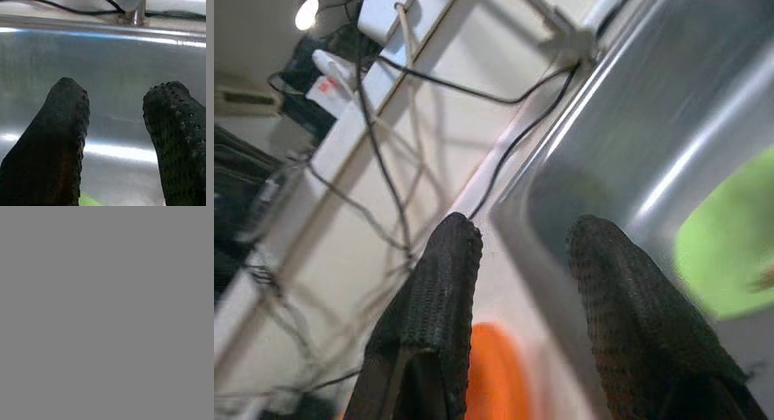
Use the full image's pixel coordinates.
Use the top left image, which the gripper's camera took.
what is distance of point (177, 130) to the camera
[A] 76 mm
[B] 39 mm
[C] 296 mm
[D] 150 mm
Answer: A
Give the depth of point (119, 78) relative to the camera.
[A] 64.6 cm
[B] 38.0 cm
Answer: B
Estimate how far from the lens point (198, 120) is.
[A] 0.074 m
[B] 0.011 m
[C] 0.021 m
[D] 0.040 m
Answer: A
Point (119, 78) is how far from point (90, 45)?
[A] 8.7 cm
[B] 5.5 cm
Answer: B
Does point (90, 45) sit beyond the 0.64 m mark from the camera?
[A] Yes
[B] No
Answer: B
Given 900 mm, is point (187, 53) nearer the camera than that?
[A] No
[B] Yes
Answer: B
